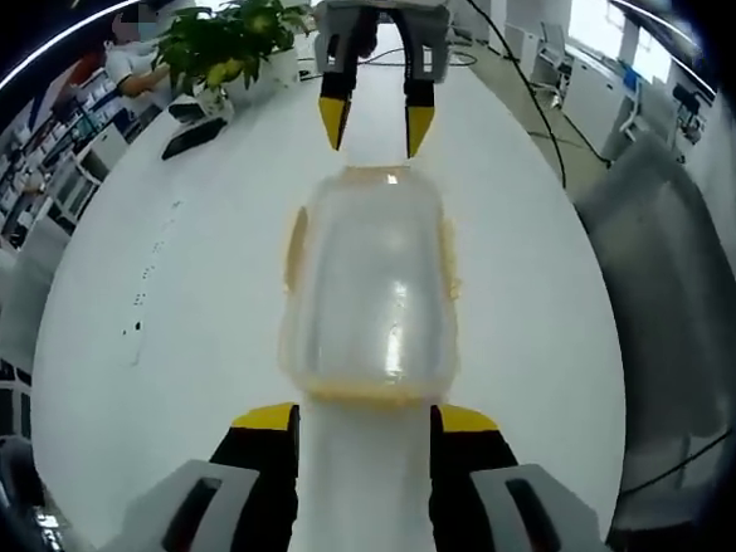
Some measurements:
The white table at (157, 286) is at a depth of 10.8 inches.
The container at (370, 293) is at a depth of 9.7 inches.
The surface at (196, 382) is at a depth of 8.4 inches.
